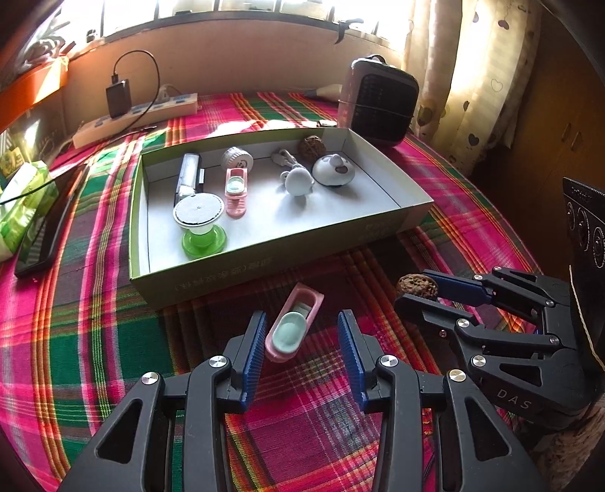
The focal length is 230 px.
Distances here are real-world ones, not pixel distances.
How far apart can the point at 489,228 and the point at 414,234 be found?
174mm

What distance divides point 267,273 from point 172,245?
0.075m

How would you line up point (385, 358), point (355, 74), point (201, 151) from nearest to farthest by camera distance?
1. point (385, 358)
2. point (201, 151)
3. point (355, 74)

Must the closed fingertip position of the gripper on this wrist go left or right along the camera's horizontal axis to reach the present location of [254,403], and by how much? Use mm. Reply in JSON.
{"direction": "left", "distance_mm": 25}

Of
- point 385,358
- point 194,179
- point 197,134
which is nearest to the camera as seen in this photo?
point 385,358

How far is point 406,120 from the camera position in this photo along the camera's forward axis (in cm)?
28.1

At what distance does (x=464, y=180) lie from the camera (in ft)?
1.108

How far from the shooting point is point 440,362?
0.436 feet

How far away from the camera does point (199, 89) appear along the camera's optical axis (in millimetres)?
392

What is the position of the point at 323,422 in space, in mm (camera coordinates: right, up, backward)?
(12, -89, -104)

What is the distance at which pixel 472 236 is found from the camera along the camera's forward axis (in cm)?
23.2

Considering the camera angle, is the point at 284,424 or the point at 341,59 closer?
the point at 284,424

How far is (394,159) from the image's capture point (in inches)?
12.07

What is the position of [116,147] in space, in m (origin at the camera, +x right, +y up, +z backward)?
(-0.276, 0.164, -0.235)

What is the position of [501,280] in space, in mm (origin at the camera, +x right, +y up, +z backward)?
(142, -16, -120)

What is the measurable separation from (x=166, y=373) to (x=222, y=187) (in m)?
0.161

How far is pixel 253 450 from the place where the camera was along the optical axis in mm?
88

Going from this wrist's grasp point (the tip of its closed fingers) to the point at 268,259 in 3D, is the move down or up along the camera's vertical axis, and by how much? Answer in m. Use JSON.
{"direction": "up", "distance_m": 0.034}

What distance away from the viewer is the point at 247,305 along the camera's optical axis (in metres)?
0.139

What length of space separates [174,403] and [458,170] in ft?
1.681

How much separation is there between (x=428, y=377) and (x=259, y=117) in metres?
0.396

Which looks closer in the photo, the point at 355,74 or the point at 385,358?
the point at 385,358

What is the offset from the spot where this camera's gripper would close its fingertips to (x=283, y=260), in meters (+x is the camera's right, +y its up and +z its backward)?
(-0.012, 0.033, -0.015)

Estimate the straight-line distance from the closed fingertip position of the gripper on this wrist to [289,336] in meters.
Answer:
0.022

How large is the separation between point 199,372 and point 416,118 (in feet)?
1.915

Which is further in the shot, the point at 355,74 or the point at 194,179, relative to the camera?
the point at 355,74

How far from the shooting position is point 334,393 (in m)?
0.115
